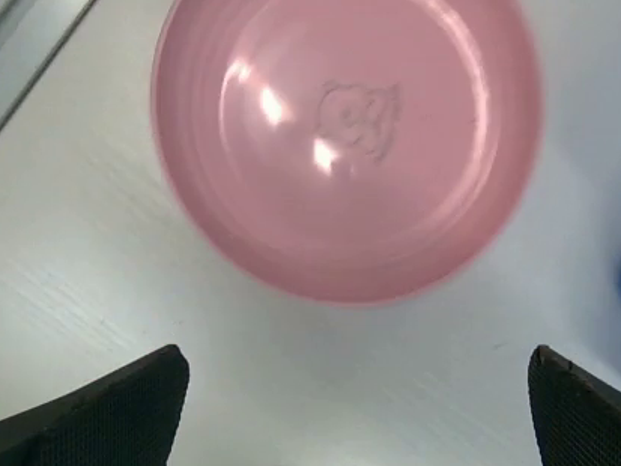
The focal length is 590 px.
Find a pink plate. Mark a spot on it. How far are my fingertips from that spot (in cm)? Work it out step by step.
Where the fingertips would meet: pixel (353, 354), depth ≈ 14.9 cm
Pink plate: pixel (349, 95), depth ≈ 32.4 cm
Ahead = object depth - fingertip depth = 32.4 - 14.9 = 17.5 cm
Right of the fingertips ≈ -0.9 cm
Down from the fingertips ≈ -12.3 cm
Total distance = √(ahead² + right² + down²) = √(17.5² + (-0.9)² + (-12.3)²) = 21.4 cm
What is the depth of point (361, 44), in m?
0.319
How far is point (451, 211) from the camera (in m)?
0.346
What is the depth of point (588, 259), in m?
0.367
